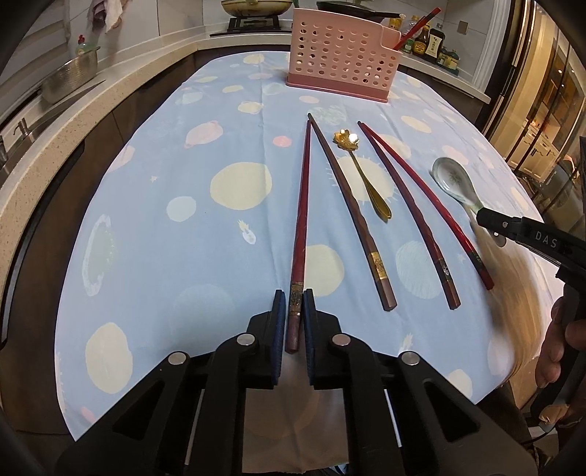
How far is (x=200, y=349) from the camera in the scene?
0.343 feet

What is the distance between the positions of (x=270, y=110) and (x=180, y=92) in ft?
0.623

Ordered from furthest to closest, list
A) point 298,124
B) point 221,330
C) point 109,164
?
1. point 109,164
2. point 298,124
3. point 221,330

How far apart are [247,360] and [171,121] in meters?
0.292

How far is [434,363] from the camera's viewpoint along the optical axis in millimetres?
106

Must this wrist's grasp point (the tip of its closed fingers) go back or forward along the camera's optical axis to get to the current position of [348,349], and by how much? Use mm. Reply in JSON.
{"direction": "back", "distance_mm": 63}

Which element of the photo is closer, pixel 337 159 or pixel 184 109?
pixel 337 159

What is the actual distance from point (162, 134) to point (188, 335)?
230mm

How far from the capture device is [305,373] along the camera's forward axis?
0.103 meters

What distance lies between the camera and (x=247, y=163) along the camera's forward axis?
0.189m

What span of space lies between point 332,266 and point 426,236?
0.087 meters

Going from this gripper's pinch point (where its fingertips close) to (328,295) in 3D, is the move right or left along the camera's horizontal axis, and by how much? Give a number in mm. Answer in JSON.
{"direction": "right", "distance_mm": 21}

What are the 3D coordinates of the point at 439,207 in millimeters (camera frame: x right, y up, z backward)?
(139, 29, -181)

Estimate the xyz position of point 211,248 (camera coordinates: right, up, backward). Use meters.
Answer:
(-0.054, -0.007, -0.140)

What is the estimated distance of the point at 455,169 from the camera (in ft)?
0.623

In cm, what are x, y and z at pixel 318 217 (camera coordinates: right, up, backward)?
(1.8, 1.4, -16.1)

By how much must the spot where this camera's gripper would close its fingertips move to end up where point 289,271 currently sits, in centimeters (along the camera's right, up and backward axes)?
(-0.2, 1.4, -0.6)

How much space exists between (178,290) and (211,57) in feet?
2.718

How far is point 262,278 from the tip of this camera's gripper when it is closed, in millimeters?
21

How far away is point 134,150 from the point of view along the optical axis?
0.198 metres

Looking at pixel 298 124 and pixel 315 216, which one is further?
pixel 298 124

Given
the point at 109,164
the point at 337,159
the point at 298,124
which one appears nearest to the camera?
the point at 337,159

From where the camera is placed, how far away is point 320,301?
127 mm

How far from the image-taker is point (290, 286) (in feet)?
0.430

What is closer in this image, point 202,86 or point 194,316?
point 194,316

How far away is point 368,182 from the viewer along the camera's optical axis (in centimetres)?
19.0

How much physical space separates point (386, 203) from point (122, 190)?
0.240m
